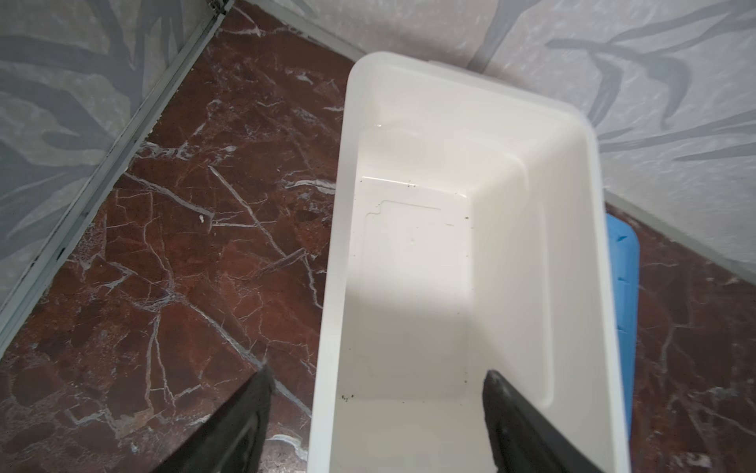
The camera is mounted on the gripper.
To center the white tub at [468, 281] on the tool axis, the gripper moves 14 cm to the right and 14 cm down.
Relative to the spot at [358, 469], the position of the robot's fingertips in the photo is higher.
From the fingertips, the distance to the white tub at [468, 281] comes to 32 cm.
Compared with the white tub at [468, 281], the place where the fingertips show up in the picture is lower.
